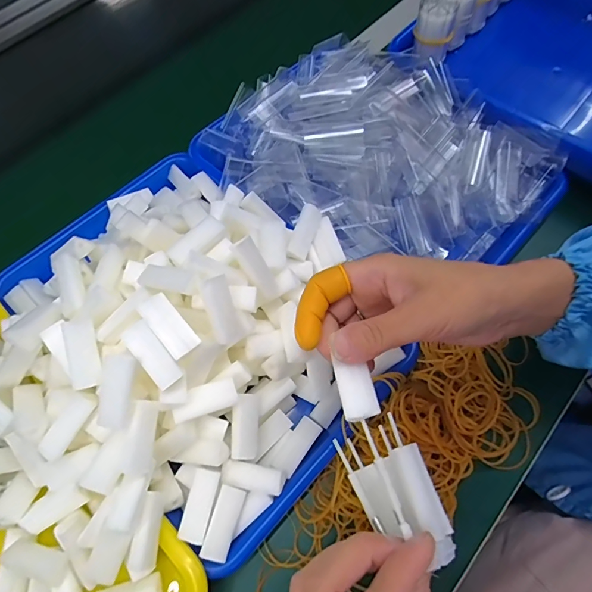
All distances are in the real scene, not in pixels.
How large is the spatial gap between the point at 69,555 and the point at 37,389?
4.52 inches

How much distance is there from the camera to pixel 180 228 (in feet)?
1.12

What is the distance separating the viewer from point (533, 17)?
1.739 ft

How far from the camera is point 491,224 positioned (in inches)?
15.52

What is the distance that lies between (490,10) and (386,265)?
0.48 m

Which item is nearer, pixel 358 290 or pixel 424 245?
pixel 358 290

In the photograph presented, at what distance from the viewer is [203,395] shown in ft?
0.92

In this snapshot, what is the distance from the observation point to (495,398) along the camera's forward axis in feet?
1.07

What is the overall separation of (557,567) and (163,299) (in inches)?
12.14

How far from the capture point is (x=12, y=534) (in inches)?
11.32

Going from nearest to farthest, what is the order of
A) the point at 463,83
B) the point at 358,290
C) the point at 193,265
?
the point at 358,290, the point at 193,265, the point at 463,83

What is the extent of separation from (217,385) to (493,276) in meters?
0.19

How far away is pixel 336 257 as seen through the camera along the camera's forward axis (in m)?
0.34

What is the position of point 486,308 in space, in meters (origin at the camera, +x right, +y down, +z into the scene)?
(0.103, 0.007, 0.219)

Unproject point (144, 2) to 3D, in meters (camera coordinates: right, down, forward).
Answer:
(-0.692, -1.338, 1.845)

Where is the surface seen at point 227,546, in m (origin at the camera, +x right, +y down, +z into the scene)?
(-0.047, 0.169, 0.274)

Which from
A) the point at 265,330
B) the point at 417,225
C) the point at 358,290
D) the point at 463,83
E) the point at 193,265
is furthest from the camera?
the point at 463,83

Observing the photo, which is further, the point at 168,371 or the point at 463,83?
the point at 463,83

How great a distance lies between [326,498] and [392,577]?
0.471ft

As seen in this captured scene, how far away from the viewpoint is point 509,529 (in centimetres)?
34.9

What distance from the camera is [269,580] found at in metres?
0.30

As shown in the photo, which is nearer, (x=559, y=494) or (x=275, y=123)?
(x=559, y=494)

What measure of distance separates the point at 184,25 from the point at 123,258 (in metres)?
2.18
